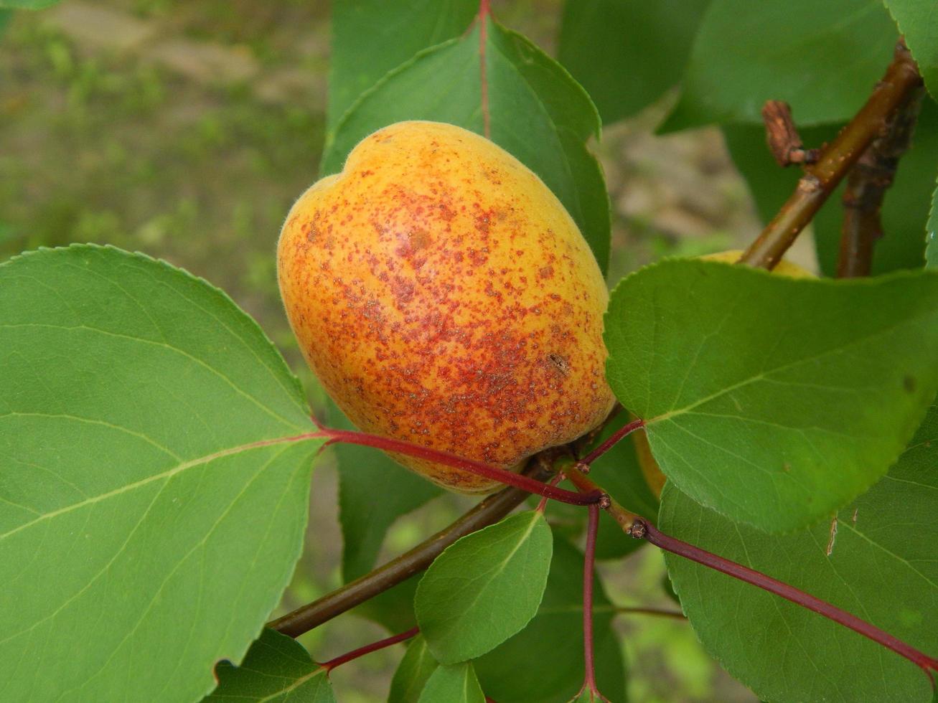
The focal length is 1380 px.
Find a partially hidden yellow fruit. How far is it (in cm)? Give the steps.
Pixel: (446, 299)
Opposite edges: (345, 164), (553, 442)
Apparent size = sqrt((553 - 345)^2 + (442 - 164)^2) = 347 px
Physical size: about 4.4 cm
Depth = focal length * physical size / apparent size = 1380 * 4.4 / 347 = 17.5 cm
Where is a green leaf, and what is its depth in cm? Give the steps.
Pixel: (513, 116)
Opposite edges: (390, 74), (601, 170)
Apparent size = sqrt((601 - 390)^2 + (170 - 74)^2) = 232 px
Physical size: about 3.6 cm
Depth = focal length * physical size / apparent size = 1380 * 3.6 / 232 = 21.4 cm
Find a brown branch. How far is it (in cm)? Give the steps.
Pixel: (408, 559)
Opposite edges: (284, 633), (555, 450)
Apparent size = sqrt((555 - 284)^2 + (633 - 450)^2) = 327 px
Physical size: about 4.3 cm
Depth = focal length * physical size / apparent size = 1380 * 4.3 / 327 = 18.1 cm
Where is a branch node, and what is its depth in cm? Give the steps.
Pixel: (785, 136)
Opposite edges: (766, 100), (799, 163)
Apparent size = sqrt((799 - 766)^2 + (163 - 100)^2) = 71 px
Physical size: about 1.0 cm
Depth = focal length * physical size / apparent size = 1380 * 1.0 / 71 = 19.4 cm
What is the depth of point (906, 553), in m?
0.169
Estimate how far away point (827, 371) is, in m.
0.146
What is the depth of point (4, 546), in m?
0.162
